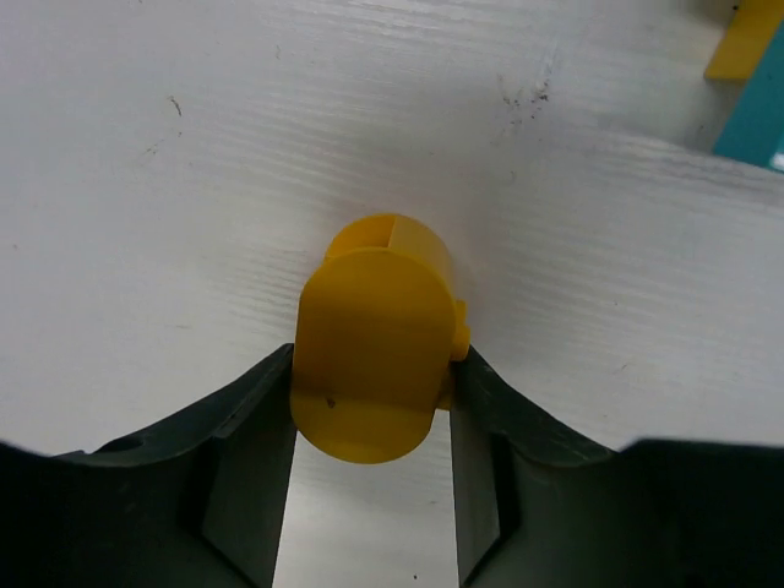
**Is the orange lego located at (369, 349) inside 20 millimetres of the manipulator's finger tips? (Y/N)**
N

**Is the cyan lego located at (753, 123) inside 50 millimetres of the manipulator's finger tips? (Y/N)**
N

